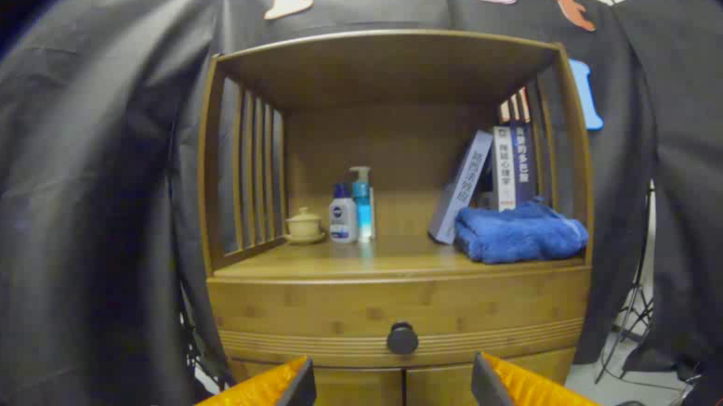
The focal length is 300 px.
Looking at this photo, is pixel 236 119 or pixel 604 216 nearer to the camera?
pixel 236 119

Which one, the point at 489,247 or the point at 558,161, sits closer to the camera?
the point at 489,247

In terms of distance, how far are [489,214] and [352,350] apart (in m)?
0.300

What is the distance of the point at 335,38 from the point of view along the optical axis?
0.388 metres

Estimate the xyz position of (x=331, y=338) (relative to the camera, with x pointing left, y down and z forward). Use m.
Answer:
(0.043, 0.198, 0.355)

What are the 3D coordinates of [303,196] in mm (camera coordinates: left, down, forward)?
(141, -21, 730)

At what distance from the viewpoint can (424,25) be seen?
75.0cm

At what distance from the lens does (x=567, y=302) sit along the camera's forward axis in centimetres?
32.1

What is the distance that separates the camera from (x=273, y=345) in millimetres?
364

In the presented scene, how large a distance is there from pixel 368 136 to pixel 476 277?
496mm

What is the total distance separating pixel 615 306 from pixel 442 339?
0.935 metres

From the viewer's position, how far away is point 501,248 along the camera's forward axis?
34.7cm

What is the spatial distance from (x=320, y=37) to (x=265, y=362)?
546mm

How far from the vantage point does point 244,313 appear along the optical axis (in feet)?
1.206

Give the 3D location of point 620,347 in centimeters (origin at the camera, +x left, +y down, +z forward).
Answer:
(-127.6, 76.9, 91.9)

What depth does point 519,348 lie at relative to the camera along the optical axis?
0.329 metres

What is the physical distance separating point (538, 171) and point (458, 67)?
0.868ft

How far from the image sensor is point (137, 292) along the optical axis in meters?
0.595

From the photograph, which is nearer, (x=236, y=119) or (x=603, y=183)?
(x=236, y=119)

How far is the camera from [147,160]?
646 millimetres

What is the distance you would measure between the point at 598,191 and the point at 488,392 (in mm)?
937

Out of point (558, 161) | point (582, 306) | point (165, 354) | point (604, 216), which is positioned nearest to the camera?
point (582, 306)

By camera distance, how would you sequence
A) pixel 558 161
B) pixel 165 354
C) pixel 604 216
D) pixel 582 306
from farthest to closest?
pixel 604 216
pixel 165 354
pixel 558 161
pixel 582 306
